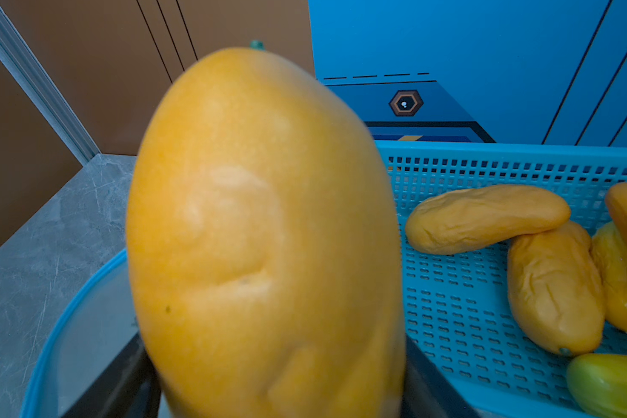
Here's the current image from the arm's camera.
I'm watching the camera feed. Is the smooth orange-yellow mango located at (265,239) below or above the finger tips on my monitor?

Above.

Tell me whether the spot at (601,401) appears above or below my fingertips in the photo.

Below.

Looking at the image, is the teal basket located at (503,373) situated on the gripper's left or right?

Right.

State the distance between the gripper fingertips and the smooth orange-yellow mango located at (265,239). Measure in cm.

Approximately 5.2 cm.

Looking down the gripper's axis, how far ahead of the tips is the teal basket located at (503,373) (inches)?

Approximately 4.1 in.

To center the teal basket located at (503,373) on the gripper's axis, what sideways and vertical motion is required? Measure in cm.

Right 22.2 cm, down 20.0 cm.

